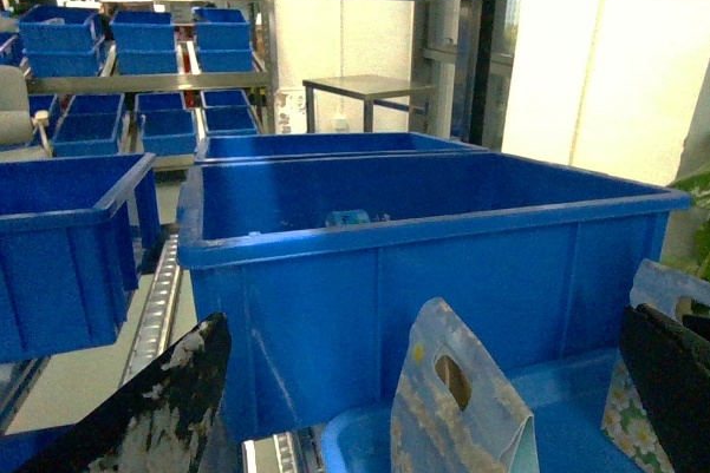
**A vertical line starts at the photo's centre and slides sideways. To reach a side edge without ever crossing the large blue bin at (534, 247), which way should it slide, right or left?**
left

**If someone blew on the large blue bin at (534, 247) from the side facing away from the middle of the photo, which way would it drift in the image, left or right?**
left

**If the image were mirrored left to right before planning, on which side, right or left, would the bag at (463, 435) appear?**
left

